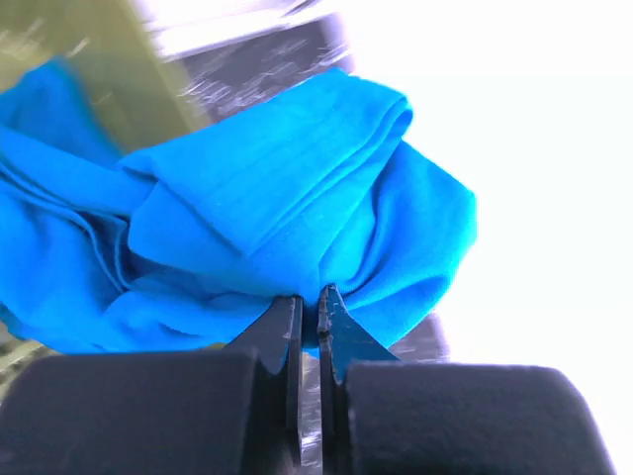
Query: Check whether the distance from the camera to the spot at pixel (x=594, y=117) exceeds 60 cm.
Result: No
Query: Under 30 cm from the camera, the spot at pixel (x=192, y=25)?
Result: No
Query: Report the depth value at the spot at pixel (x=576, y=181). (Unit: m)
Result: 0.522 m
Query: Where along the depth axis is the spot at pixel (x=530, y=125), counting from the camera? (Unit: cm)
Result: 52.2 cm
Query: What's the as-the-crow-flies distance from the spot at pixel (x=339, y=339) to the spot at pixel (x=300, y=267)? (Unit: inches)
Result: 2.0 in
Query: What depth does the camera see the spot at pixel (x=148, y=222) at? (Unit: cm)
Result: 15.1 cm
